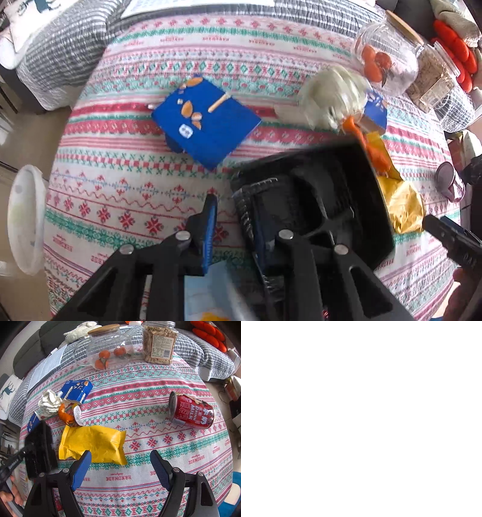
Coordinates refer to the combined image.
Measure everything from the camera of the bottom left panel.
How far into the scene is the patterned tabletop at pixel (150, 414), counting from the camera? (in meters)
Close to 0.159 m.
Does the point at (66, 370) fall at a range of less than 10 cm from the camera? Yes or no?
no
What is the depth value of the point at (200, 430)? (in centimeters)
That's 13.3 cm.
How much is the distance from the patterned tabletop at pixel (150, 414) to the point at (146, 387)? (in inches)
~2.6 in
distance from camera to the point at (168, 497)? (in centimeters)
About 4.5 cm from the camera.
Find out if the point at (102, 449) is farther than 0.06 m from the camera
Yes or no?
yes
